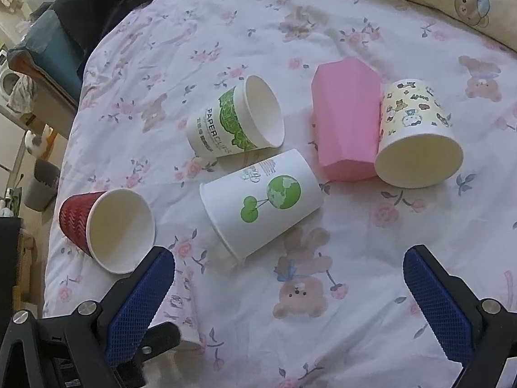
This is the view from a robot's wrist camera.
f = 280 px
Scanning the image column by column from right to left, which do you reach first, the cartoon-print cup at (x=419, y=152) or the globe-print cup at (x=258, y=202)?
the cartoon-print cup
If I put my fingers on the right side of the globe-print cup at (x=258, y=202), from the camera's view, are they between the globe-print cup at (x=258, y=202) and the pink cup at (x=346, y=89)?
yes
